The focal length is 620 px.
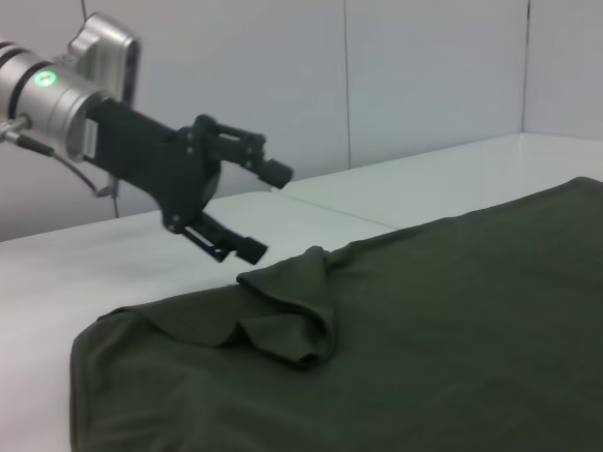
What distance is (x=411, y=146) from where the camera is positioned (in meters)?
1.128

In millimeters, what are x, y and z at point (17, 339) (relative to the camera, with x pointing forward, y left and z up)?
(487, 218, -87)

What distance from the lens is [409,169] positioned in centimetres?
100.9

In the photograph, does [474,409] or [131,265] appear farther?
[131,265]

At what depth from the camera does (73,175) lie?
0.833 m

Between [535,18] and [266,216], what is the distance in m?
0.701

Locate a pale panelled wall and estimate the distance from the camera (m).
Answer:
(435, 60), 1.105 m

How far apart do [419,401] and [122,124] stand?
29.8cm

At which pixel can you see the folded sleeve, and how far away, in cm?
(290, 314), 47.4 cm

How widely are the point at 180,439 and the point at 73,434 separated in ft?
0.215

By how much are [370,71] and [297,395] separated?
76.8cm

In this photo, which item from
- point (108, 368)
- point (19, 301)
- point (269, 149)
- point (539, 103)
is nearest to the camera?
point (108, 368)

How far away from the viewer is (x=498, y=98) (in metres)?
1.199

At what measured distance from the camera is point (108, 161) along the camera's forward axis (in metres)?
0.490

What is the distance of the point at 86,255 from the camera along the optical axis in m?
0.676

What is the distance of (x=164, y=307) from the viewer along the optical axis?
49.4 cm

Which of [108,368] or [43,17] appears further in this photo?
[43,17]

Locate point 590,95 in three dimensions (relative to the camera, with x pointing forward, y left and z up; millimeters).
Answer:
(1114, -510, 231)

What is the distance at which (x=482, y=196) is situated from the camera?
0.811 m
